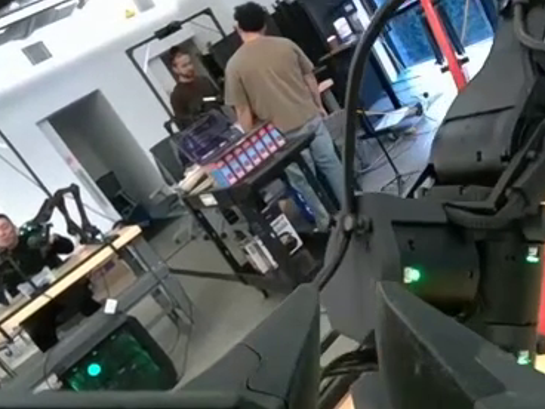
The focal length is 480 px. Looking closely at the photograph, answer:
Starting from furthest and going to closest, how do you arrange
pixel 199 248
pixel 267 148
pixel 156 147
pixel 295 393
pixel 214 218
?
pixel 156 147 → pixel 199 248 → pixel 214 218 → pixel 267 148 → pixel 295 393

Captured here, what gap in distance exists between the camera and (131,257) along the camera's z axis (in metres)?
3.20

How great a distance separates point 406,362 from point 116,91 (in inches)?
208.91

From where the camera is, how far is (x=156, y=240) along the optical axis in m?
5.24

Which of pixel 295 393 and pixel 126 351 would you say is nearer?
pixel 295 393

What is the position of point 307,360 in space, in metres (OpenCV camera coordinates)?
(0.005, 0.023, 0.070)

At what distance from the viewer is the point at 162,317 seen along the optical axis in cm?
339.7

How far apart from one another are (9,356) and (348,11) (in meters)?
3.73

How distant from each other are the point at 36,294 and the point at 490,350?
117.50 inches

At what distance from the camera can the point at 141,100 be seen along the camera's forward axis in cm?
506.1

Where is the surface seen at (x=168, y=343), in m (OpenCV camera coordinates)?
(-0.674, 0.904, 3.147)

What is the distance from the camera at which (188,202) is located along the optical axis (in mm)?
2946

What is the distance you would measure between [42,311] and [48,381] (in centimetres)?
61.3

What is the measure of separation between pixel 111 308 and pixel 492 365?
285.3cm

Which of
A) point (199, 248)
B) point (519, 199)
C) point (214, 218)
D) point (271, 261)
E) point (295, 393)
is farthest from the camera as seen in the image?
point (199, 248)

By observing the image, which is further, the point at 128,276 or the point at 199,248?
the point at 199,248

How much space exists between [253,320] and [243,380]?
9.387 ft

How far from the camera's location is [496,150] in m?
0.25

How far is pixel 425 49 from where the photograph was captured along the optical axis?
489.5 centimetres

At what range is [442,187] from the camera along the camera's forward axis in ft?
0.90

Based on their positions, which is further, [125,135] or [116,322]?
[125,135]

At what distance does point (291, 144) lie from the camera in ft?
7.90

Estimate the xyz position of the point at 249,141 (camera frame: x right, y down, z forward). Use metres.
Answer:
(-0.109, -0.312, 2.423)
